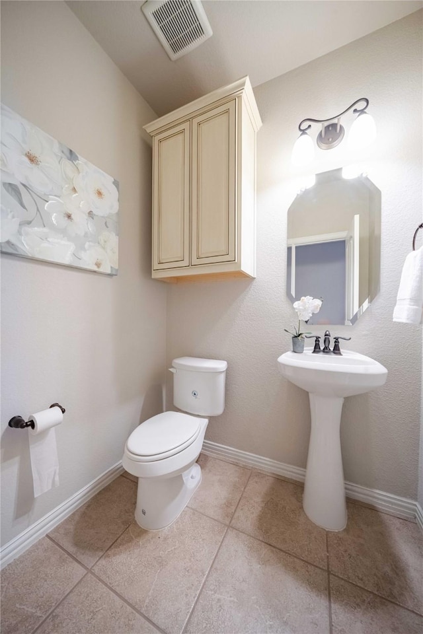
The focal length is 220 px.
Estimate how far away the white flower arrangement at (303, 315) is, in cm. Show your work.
Endpoints: (309, 295), (297, 338)
Real size: about 25.0 cm
Apparent size = sqrt((309 - 297)^2 + (338 - 295)^2) = 45 px
Depth = focal length * real size / apparent size = 220 * 25.0 / 45 = 122.2 cm
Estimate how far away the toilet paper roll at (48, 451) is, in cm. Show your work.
Endpoints: (47, 408), (41, 495)
Real size: about 37.1 cm
Apparent size = sqrt((47 - 41)^2 + (495 - 408)^2) = 87 px
Depth = focal length * real size / apparent size = 220 * 37.1 / 87 = 93.8 cm
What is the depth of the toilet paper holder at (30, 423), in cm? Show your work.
Endpoints: (9, 427), (64, 408)
Real size: about 23.7 cm
Apparent size = sqrt((64 - 9)^2 + (427 - 408)^2) = 58 px
Depth = focal length * real size / apparent size = 220 * 23.7 / 58 = 89.9 cm
